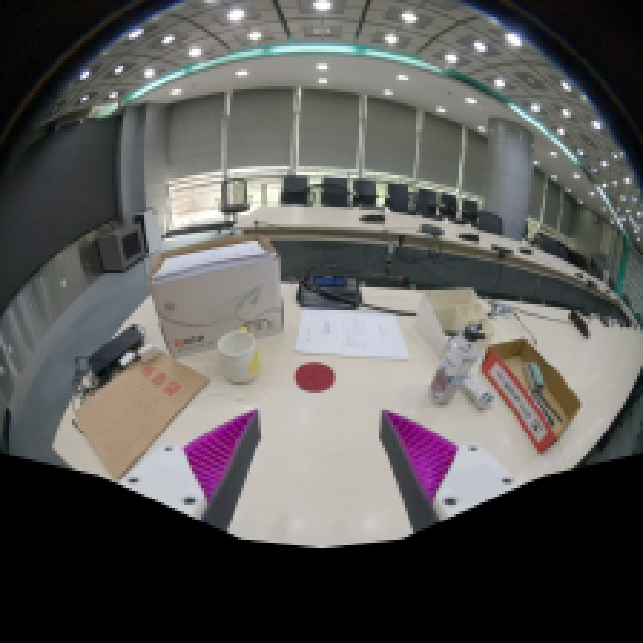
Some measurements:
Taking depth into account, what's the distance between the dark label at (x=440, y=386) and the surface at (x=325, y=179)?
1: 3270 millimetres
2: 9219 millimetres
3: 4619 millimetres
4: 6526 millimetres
3

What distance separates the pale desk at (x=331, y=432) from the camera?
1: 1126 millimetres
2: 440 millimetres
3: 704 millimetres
2

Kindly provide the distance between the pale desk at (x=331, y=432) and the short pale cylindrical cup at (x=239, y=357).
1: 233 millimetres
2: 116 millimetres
1

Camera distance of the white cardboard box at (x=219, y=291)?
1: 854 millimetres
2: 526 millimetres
2

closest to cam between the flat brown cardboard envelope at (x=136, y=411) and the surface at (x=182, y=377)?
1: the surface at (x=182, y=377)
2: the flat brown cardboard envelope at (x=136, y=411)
2

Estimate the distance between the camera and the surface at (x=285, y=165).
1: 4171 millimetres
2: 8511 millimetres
1

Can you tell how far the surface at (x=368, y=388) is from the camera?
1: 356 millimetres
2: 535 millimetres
2

